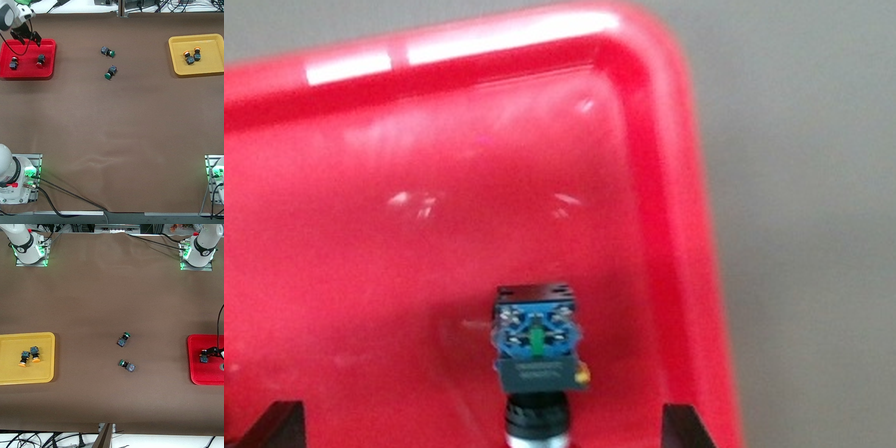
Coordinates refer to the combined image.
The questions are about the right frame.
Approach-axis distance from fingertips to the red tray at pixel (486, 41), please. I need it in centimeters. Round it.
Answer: ~8 centimeters.
